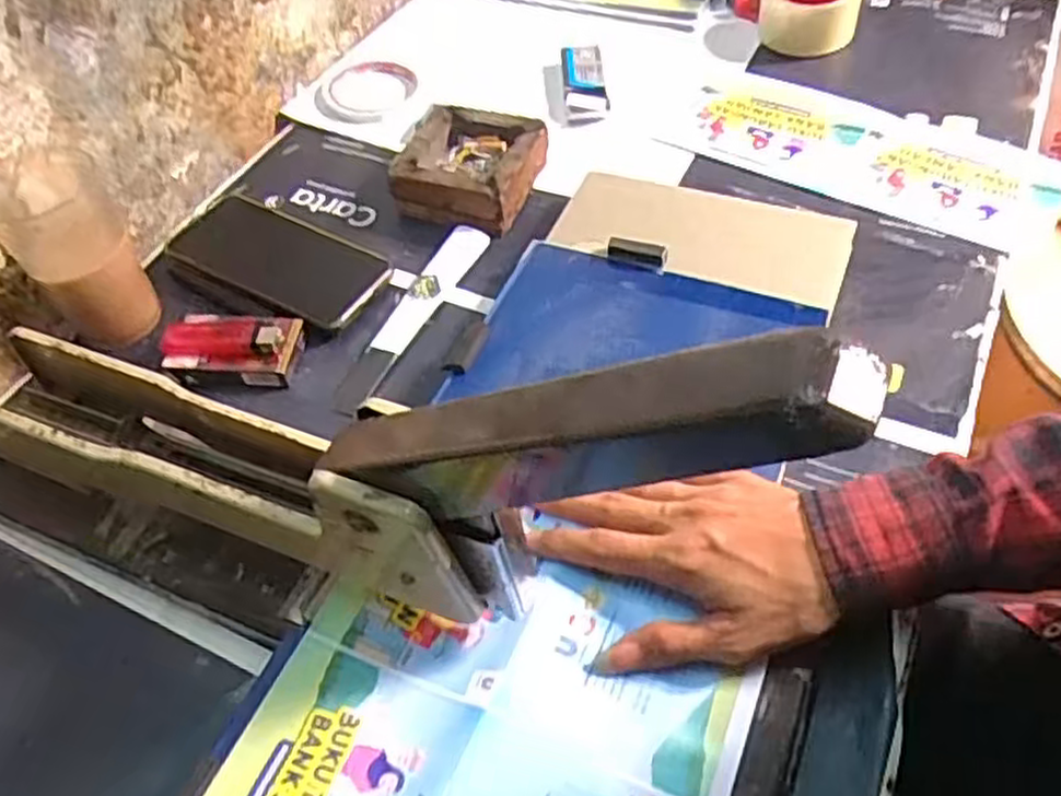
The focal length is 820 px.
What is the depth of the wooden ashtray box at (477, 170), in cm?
65.1
